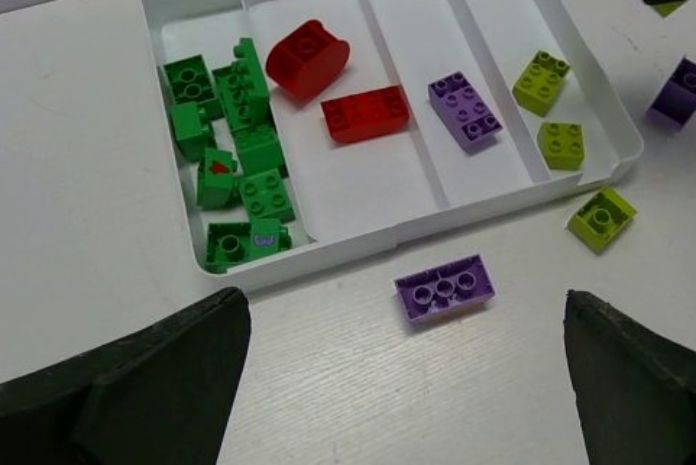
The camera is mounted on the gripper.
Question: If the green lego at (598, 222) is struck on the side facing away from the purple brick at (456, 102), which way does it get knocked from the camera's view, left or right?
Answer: left

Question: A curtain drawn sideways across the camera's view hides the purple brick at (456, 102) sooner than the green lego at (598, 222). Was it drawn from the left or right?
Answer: left

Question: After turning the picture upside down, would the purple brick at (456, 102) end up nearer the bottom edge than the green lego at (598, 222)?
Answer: yes

